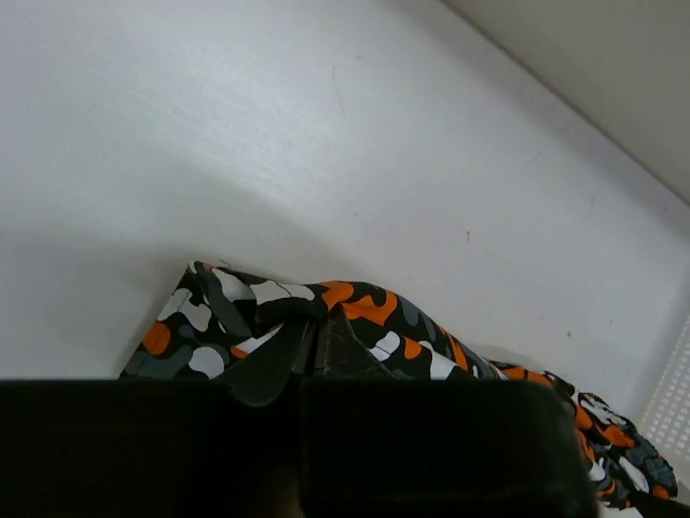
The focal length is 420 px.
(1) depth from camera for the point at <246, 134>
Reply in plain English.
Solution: That's 32.6 centimetres.
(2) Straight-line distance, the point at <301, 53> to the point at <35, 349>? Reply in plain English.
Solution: It's about 29.7 centimetres.
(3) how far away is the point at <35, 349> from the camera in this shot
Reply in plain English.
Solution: 30.4 centimetres.
